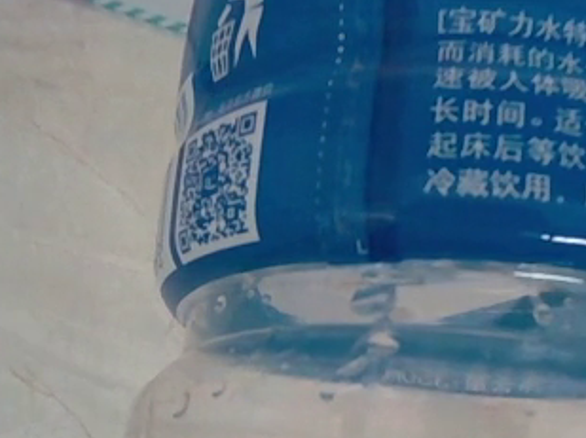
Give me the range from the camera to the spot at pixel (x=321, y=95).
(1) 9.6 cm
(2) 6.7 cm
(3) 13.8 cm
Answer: (2) 6.7 cm
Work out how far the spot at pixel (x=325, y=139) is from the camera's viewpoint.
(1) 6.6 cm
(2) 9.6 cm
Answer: (1) 6.6 cm
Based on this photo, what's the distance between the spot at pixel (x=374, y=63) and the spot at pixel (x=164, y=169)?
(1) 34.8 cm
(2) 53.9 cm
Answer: (1) 34.8 cm
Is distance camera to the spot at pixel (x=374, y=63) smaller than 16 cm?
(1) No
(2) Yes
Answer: (2) Yes
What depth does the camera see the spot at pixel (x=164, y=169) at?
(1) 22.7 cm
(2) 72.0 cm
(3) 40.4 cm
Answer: (3) 40.4 cm
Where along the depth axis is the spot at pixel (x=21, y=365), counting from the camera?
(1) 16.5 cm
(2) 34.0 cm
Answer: (2) 34.0 cm
